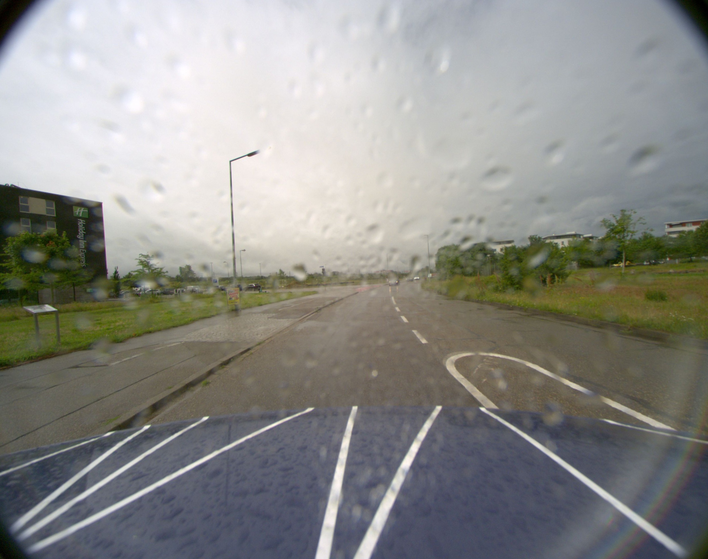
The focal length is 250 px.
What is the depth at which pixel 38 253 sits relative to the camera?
650 inches

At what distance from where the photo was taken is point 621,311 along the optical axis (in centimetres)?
790

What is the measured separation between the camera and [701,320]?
243 inches

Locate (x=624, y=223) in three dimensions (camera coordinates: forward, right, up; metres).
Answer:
(19.70, 21.29, 4.62)

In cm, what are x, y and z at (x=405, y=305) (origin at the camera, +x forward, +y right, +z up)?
(1434, 287, -134)

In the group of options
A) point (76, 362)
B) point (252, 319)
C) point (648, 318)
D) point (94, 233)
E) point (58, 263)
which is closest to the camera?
point (76, 362)

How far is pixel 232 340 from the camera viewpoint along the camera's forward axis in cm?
714

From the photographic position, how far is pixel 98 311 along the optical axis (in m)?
19.1

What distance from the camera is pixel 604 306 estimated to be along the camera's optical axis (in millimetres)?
8856

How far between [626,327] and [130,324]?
17.3m

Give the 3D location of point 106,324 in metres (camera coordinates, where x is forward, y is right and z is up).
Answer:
(11.14, -11.16, -1.87)

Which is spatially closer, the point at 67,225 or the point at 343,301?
the point at 343,301

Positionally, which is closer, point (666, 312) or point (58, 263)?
point (666, 312)

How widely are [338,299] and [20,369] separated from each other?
1526 centimetres

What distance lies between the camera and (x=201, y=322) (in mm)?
10673

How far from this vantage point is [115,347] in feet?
21.4

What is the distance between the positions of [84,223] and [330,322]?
171 feet

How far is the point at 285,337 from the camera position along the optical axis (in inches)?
299

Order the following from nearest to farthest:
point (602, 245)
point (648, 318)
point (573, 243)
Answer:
point (648, 318), point (573, 243), point (602, 245)

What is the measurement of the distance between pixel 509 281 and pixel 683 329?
1043 cm

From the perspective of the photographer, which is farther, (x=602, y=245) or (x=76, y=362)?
(x=602, y=245)

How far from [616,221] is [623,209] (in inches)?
39.5

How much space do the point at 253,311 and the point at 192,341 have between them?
6610mm
